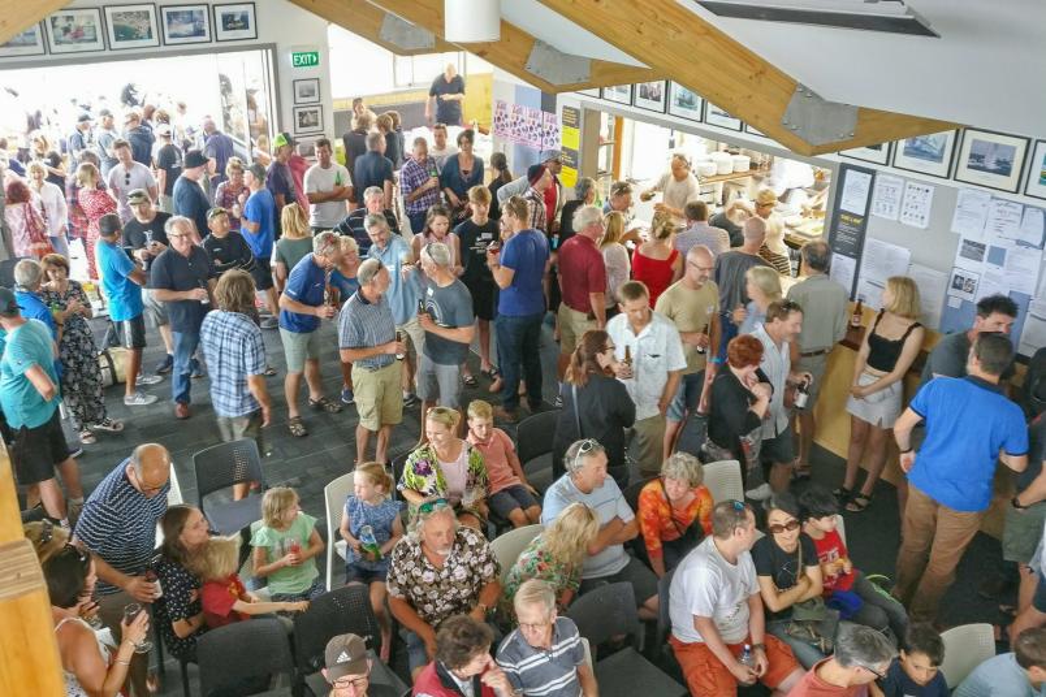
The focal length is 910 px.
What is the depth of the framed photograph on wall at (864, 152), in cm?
646.9
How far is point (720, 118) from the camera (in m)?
7.766
